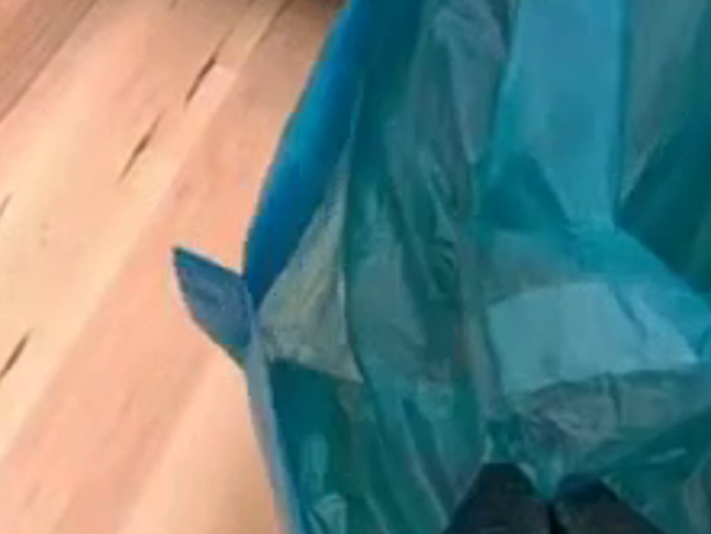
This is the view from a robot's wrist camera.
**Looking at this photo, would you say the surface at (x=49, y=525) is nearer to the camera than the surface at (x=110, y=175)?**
yes

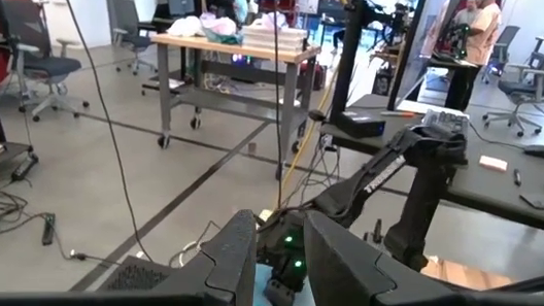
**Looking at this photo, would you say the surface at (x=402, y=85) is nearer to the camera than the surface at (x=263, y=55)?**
yes

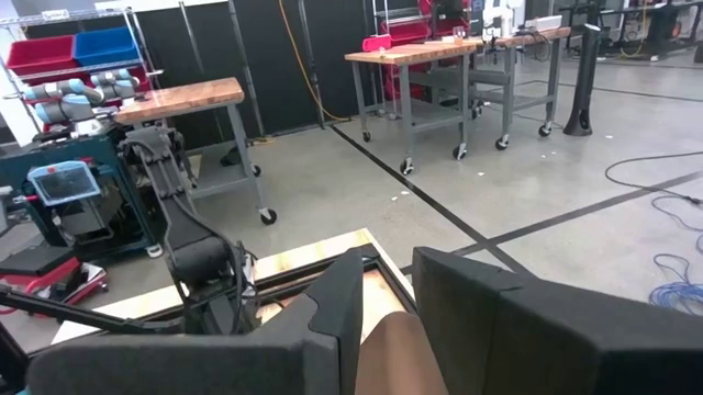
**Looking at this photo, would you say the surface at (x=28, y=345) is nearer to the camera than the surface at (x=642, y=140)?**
yes

